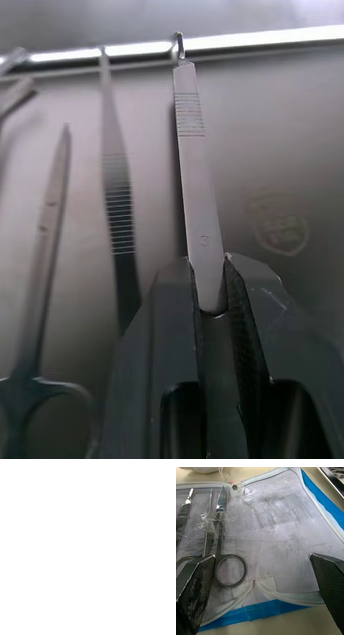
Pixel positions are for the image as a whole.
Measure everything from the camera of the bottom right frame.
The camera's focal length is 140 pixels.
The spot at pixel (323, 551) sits 11.0 cm from the camera.
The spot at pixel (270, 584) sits 9.4 cm from the camera.
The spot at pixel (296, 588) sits 9.3 cm from the camera.
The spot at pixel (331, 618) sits 8.2 cm from the camera.
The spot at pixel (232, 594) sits 8.8 cm from the camera.
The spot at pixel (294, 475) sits 16.9 cm from the camera.
